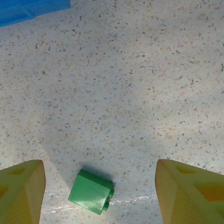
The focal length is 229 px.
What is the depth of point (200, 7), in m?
0.23
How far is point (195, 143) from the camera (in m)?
0.24
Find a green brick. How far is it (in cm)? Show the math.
Pixel: (91, 192)
Opposite edges: (74, 184), (109, 199)
Size in the image = sqrt((109 - 74)**2 + (199 - 184)**2) = 38 px
Actual size ~ 4.1 cm
Distance = focal length * actual size / size in the image = 229 * 4.1 / 38 = 24.7 cm
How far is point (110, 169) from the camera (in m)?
0.25
